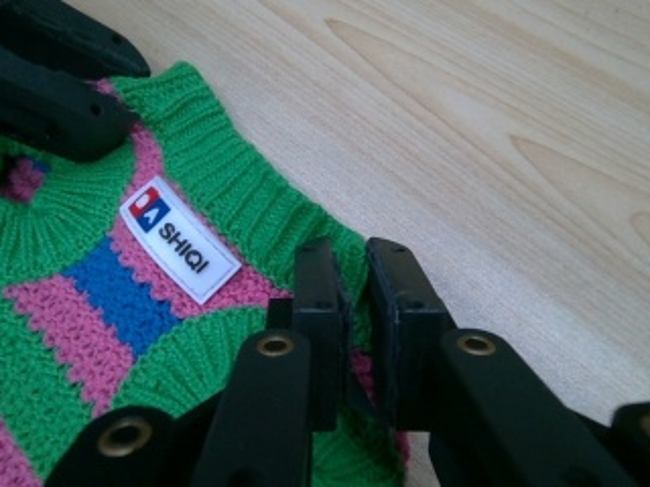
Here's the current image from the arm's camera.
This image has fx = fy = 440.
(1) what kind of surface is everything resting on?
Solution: it's resting on a light surface with a wood grain pattern.
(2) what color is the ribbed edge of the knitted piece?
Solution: the ribbed edge is green.
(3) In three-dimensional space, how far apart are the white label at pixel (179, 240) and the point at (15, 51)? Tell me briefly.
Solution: They're about 0.093 metres apart.
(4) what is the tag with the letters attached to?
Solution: the knitted fabric
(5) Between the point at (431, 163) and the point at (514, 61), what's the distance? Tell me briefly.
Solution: The distance is about 0.052 metres.
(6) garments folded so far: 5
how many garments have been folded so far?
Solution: 5 garments
